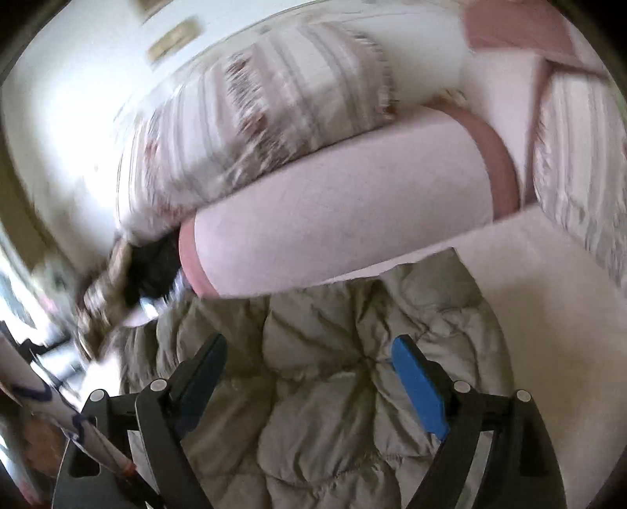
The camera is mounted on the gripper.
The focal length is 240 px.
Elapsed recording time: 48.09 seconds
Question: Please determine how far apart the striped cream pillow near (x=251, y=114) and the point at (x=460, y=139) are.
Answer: 0.408 meters

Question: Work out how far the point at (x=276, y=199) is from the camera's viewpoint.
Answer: 0.456 meters

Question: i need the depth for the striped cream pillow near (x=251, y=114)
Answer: 0.374 meters

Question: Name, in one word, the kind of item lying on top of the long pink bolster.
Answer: Pillow

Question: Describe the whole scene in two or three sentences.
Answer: A wrist or gripper camera looks at a pale pink sofa with cushions and striped pillows against a white wall. A puffy, quilted grey-green item lies in the foreground, between two black gripper fingers. Some dark and patterned fabric is bunched up on the left.

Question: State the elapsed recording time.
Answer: 48.09 seconds

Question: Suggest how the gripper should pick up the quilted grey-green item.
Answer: Pinch a fold and lift gently.

